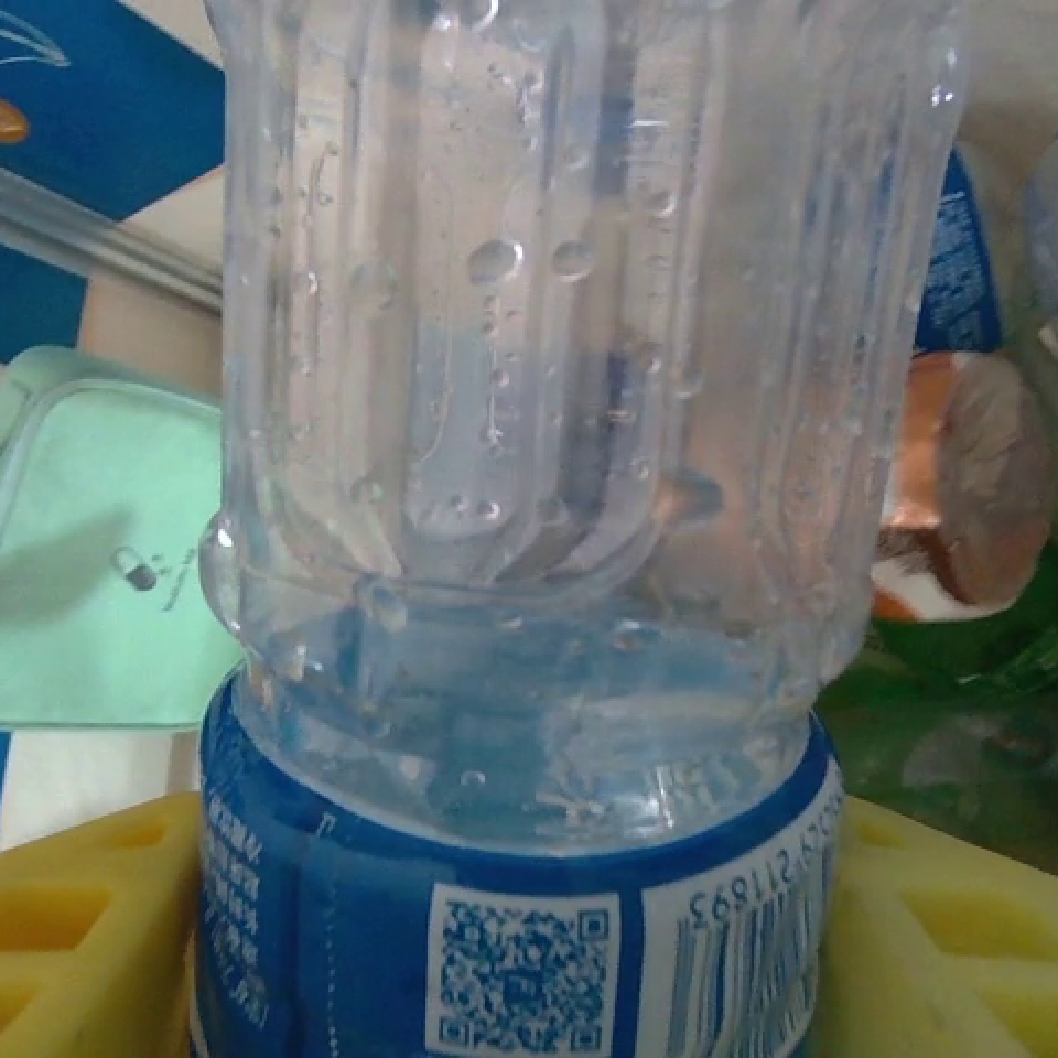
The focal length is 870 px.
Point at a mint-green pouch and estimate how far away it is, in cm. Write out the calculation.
Location: (62, 616)
Edges: (72, 351), (72, 726)
Apparent size = 726 - 351 = 375 px
True size ~ 26.4 cm
Depth = focal length * true size / apparent size = 870 * 26.4 / 375 = 61.2 cm
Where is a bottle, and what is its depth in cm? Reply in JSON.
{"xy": [576, 263], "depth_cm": 7.1}
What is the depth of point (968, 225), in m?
0.220
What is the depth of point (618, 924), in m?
0.060
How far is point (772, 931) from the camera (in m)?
0.067
